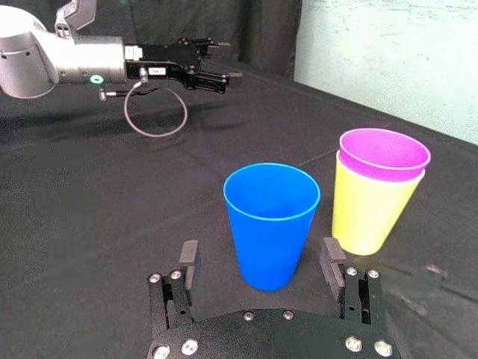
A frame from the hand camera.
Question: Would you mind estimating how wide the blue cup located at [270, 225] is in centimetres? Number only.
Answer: 5.5

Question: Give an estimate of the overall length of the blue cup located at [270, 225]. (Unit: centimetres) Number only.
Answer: 9.0

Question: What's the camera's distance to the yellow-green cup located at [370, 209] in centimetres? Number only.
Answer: 21.3

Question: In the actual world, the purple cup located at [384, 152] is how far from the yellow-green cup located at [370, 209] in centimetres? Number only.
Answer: 5.9

